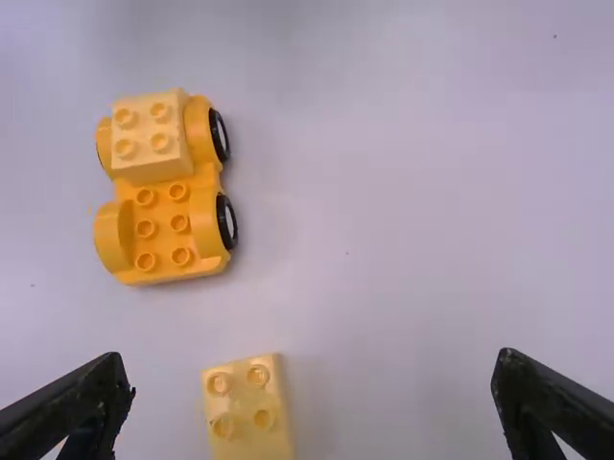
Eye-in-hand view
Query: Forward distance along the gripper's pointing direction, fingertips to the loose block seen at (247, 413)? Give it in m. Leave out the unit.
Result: 0.033
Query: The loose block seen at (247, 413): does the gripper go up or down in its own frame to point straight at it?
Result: down
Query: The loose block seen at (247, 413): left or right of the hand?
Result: left
